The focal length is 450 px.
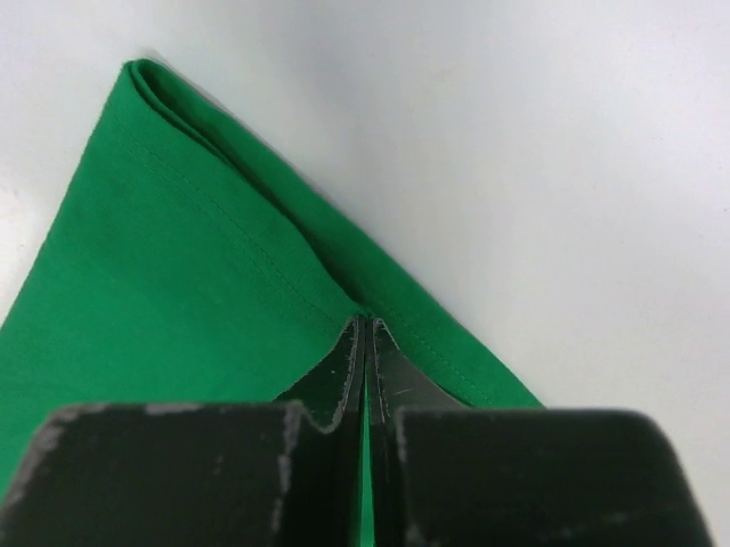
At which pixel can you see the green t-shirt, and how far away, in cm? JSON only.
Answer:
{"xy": [172, 309], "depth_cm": 17.9}

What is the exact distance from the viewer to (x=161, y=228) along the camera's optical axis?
16.4 centimetres

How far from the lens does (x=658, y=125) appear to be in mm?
119

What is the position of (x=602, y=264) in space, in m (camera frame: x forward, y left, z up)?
(0.138, -0.072, 0.004)

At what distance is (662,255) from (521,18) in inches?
3.14

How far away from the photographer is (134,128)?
149 mm

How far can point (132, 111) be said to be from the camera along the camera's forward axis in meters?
0.146

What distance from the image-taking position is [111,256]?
17.5cm

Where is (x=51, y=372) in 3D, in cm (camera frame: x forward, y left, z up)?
(21.2, 15.3, -4.6)

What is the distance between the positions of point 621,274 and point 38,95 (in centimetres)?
20.6

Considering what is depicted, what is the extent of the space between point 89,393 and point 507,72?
22.5 cm

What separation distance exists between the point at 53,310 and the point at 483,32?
0.202 metres

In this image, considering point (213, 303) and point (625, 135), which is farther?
point (213, 303)

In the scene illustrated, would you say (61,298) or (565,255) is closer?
(565,255)

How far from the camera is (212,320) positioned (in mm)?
177

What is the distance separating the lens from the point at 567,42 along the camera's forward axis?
4.57 inches

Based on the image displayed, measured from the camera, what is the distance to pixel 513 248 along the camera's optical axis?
0.142m
